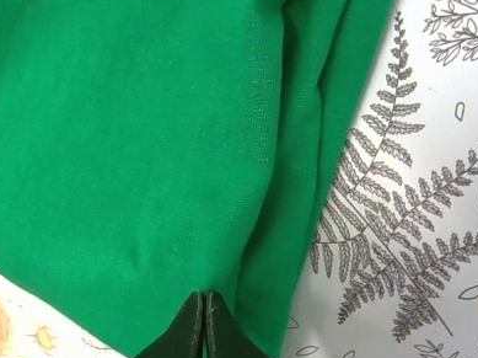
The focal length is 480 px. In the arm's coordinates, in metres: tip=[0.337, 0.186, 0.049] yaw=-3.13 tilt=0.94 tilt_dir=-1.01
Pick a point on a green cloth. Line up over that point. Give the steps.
Green cloth: at (130, 110)
Spot straight below the gripper: (243, 291)
Error right in the image ≈ -0.042 m
Error up in the image ≈ 0.063 m
Image right, in the arm's axes = (cos(yaw), sin(yaw)) = (cos(-3.13), sin(-3.13)) = (-1.000, -0.012)
Image up, in the arm's axes = (-sin(yaw), cos(yaw)) = (0.012, -1.000)
Move = error right * image right + error up * image up = -0.042 * (-1.000, -0.012) + 0.063 * (0.012, -1.000) = (0.043, -0.062) m
Goal = tip + move = (0.337, 0.186) + (0.043, -0.062) = (0.380, 0.124) m
Length of the move = sqrt(0.043^2 + (-0.062)^2) = 0.075 m
Lined up before the move (within 0.02 m)? 0.075 >= 0.02, so no
